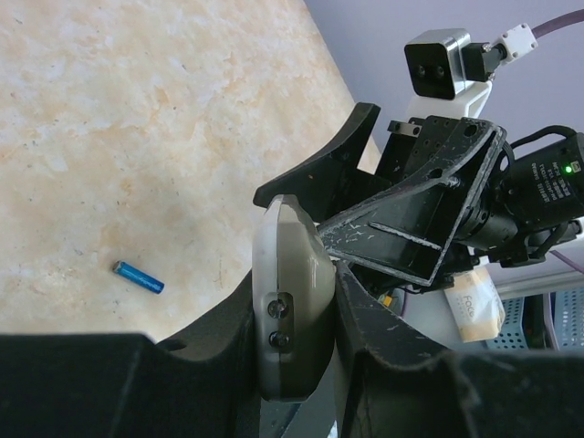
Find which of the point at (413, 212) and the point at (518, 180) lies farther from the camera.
the point at (518, 180)
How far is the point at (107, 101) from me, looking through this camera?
approximately 35.4 cm
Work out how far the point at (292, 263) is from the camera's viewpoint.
approximately 9.8 cm
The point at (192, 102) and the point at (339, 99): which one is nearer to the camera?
the point at (192, 102)
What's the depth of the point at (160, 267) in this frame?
approximately 34.4 cm
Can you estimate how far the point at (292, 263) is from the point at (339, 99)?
approximately 65.0 cm
